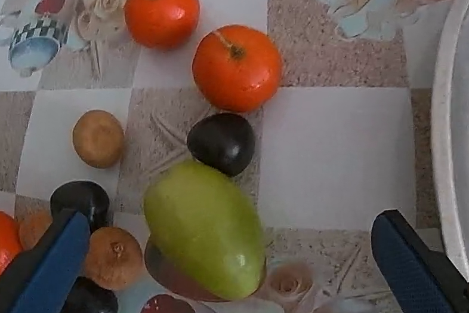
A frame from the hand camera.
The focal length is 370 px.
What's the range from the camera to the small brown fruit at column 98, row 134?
Looks like 15.2 cm.
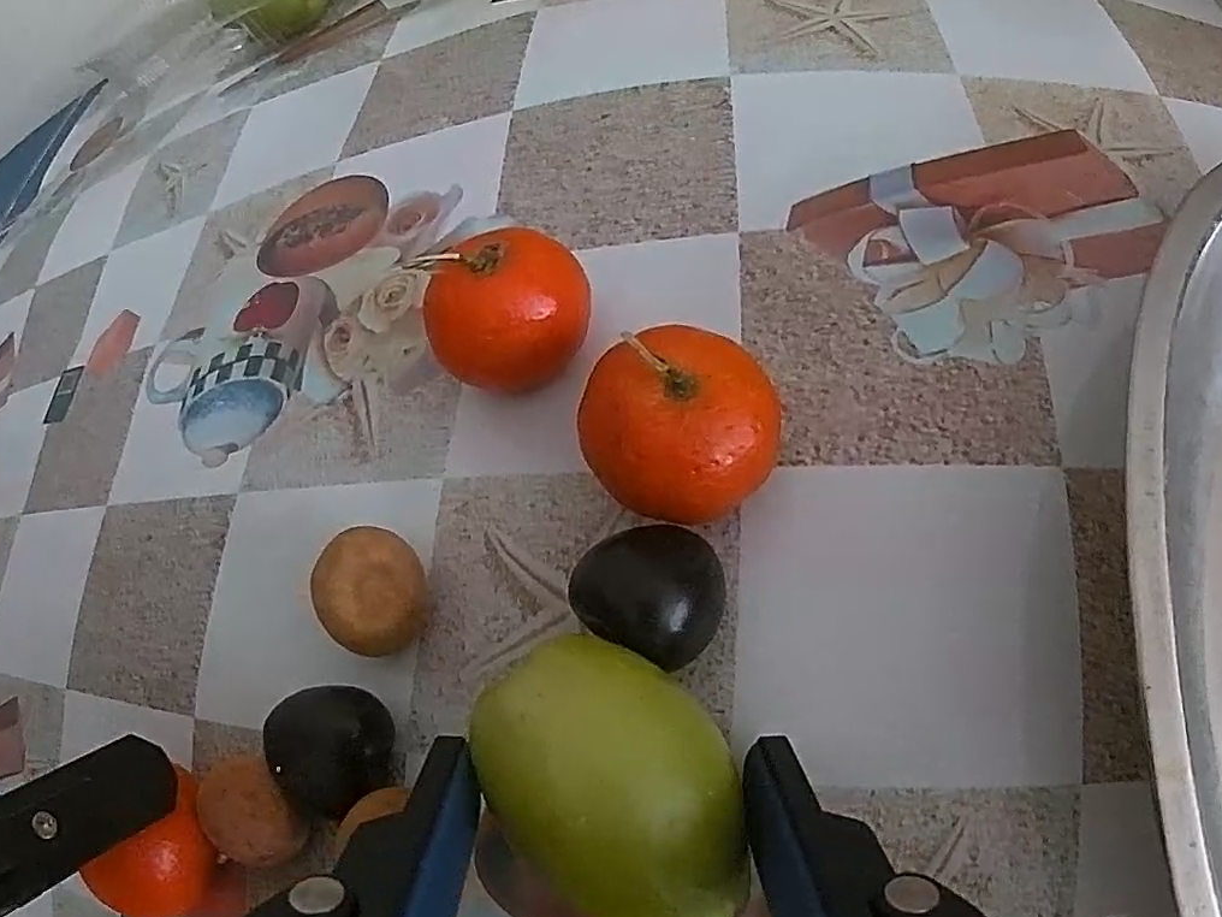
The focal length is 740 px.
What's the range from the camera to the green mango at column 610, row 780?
Looks like 9.8 cm.
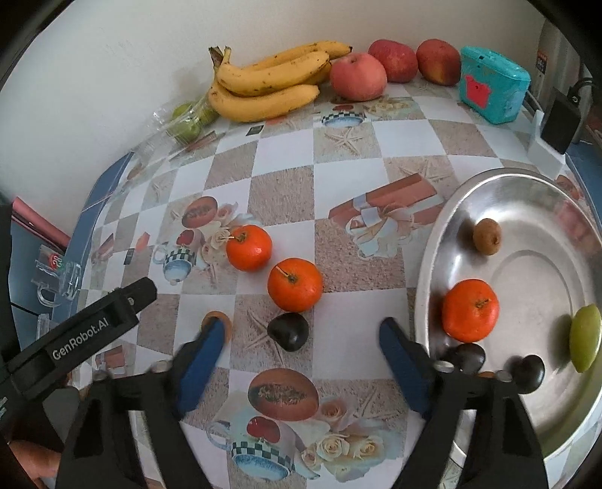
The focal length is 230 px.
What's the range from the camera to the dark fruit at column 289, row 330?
Looks like 14.1 cm.
